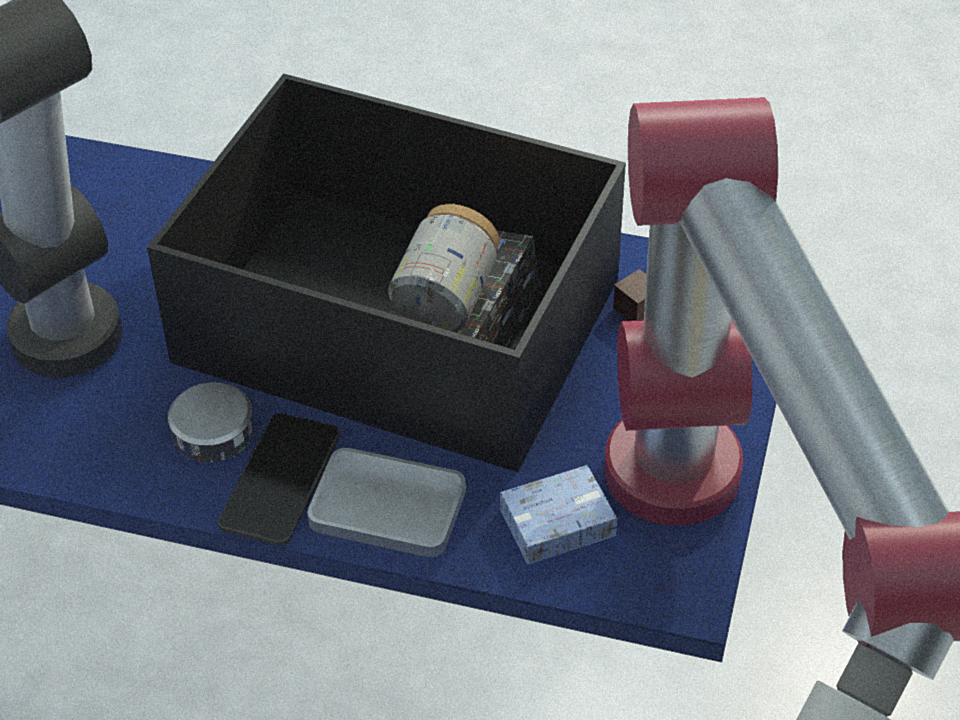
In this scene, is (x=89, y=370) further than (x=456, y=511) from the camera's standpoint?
Yes

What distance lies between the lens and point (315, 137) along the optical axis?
200.0 centimetres

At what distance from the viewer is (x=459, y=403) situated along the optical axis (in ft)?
5.736

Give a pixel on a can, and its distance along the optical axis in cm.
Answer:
(211, 422), 179.2 cm

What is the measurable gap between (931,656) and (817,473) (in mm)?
169

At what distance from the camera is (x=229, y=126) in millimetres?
3255

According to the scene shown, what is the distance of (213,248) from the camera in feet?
6.236

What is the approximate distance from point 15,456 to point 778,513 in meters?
1.239

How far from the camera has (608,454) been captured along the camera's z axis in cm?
176.0

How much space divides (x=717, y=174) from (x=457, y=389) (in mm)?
392

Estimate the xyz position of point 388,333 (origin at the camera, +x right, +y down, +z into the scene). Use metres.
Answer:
(-0.088, -0.026, 1.716)

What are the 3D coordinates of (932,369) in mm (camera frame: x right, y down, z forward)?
(720, 15, 2828)

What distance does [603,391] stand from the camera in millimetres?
1862

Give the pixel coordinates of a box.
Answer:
(558,514)

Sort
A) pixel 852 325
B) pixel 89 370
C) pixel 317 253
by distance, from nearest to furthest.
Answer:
1. pixel 89 370
2. pixel 317 253
3. pixel 852 325

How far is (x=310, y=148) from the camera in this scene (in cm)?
201.5

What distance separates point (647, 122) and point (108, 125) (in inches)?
78.08

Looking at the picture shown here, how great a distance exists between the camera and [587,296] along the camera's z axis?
6.098ft

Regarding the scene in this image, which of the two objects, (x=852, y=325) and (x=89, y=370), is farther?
(x=852, y=325)
